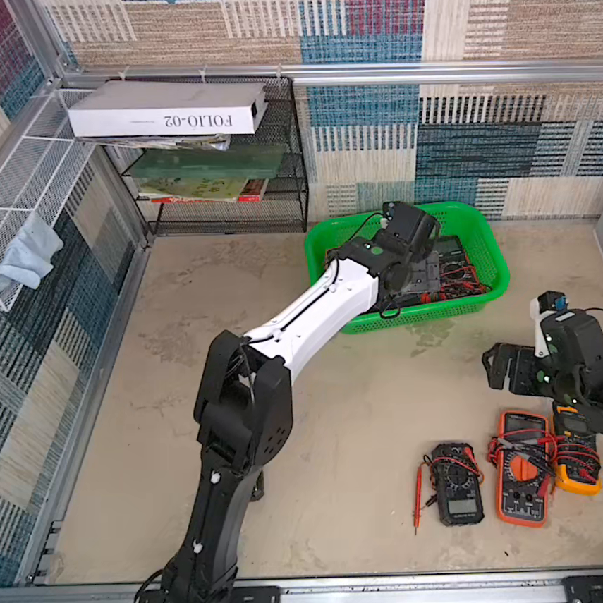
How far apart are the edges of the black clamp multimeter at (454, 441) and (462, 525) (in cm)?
12.3
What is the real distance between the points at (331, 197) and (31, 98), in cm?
58.2
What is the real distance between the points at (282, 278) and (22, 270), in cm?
54.1
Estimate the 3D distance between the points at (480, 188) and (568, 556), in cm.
74.2
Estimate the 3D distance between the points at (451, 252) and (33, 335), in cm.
78.3
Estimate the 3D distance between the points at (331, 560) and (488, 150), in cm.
82.2
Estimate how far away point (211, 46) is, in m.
0.928
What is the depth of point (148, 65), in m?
0.947
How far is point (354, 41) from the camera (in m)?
0.932
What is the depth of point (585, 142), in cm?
111.7
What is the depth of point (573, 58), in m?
0.962
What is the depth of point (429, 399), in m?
0.962
